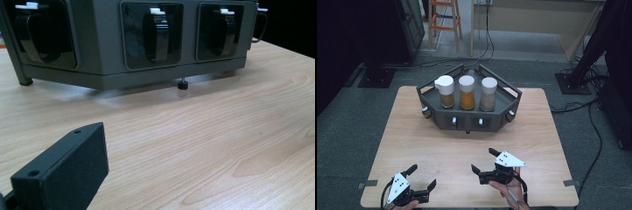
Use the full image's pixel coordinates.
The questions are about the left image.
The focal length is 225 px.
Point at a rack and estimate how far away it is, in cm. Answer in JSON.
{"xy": [128, 69], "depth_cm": 31.2}
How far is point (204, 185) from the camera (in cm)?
20.8
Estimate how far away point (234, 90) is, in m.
0.396
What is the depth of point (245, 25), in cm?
38.1
